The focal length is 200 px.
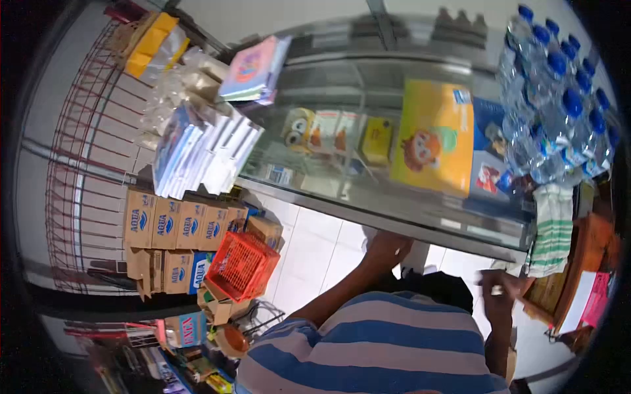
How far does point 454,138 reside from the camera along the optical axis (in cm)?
39.7

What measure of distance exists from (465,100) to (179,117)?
2.440 feet

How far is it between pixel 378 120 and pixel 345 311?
53.2 cm

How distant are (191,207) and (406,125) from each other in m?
1.369

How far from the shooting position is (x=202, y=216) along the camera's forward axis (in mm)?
1292

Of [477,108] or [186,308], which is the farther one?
[186,308]

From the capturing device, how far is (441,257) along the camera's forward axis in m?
1.122

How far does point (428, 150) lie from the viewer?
0.421m

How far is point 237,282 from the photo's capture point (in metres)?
1.483

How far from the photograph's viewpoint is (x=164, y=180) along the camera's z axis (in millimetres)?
391

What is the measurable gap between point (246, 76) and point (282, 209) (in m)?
1.424

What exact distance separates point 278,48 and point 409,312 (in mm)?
701

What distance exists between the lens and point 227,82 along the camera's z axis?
508mm

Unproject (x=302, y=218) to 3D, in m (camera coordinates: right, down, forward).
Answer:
(-0.125, 0.252, 1.666)

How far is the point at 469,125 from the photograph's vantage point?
37.7 cm

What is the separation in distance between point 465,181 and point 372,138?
1.014ft

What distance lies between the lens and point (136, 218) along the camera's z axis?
858mm

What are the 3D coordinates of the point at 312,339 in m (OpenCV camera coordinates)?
(-0.009, 0.223, 0.237)

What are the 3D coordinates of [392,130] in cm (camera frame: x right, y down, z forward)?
(23.1, -17.9, 58.0)
